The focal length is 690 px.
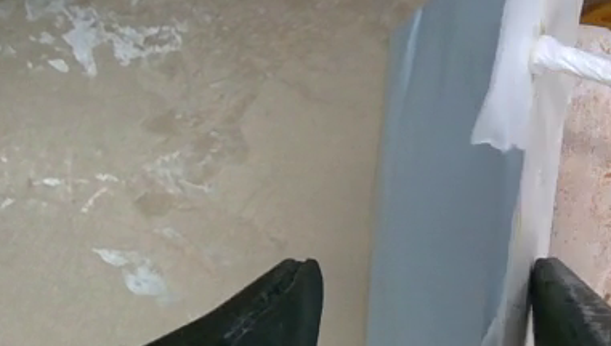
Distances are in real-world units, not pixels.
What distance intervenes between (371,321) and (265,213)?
2.91 inches

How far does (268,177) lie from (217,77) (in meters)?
0.05

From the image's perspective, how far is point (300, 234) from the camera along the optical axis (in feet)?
1.16

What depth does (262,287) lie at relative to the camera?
0.413 feet

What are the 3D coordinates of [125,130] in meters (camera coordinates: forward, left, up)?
(0.344, 0.080, 0.020)

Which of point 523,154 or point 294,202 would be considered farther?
point 294,202

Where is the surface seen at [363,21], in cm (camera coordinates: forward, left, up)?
(36.0, -3.1, 7.9)

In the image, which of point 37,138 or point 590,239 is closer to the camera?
point 590,239

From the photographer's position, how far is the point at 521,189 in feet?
0.39

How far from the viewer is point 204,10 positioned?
350 millimetres

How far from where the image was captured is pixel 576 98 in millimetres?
173

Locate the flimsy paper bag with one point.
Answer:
(443,215)

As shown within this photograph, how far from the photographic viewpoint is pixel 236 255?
0.35m

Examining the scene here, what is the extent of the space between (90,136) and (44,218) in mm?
41

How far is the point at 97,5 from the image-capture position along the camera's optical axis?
34.4 cm

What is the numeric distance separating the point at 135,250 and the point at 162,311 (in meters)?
0.03

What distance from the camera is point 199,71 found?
349 millimetres

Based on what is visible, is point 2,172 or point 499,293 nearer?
point 499,293
